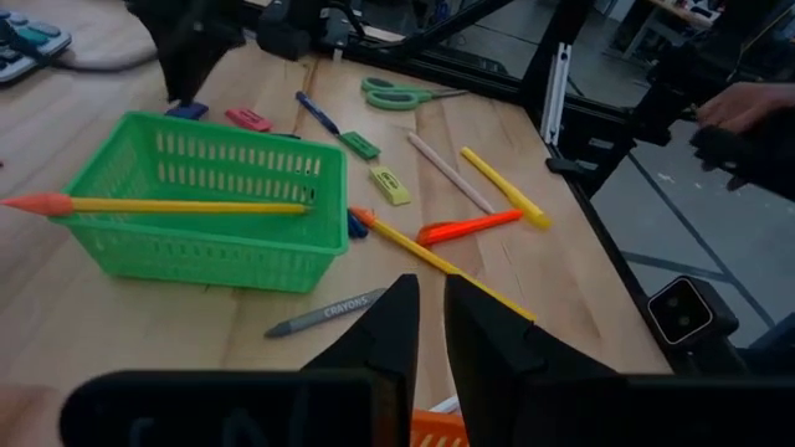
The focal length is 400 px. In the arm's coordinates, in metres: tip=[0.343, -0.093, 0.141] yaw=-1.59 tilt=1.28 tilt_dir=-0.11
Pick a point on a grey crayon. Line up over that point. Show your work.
Grey crayon: at (326, 313)
Spot straight below the gripper: below the picture
Error right in the picture ≈ -0.021 m
Error up in the picture ≈ 0.099 m
Picture right, in the arm's axes = (cos(yaw), sin(yaw)) = (cos(-1.59), sin(-1.59)) = (-0.019, -1.000)
Picture up, in the arm's axes = (-sin(yaw), cos(yaw)) = (1.000, -0.019)
Move = error right · picture right + error up · picture up = -0.021 · (-0.019, -1.000) + 0.099 · (1.000, -0.019) = (0.099, 0.019) m
Target = tip + move = (0.343, -0.093) + (0.099, 0.019) = (0.442, -0.074) m
Distance to move = √(0.099² + 0.019²) = 0.101 m
Lined up already (within 0.02 m)? 0.101 ≥ 0.02, so no
